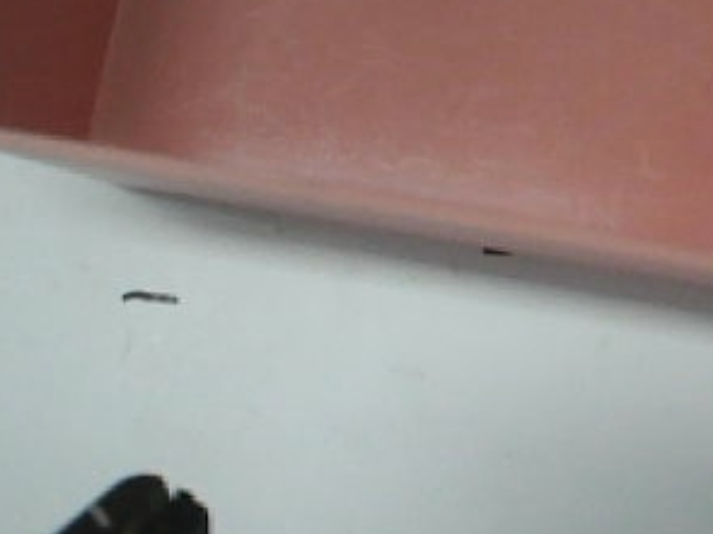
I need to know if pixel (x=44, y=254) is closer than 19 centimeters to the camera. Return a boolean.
false
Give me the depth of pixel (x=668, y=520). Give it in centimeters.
30.7 centimeters
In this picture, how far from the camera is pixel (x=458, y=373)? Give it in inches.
12.6 inches
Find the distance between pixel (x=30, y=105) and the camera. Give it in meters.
0.310 meters
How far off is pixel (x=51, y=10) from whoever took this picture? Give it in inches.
12.3 inches
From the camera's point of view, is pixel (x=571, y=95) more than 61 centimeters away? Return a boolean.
false
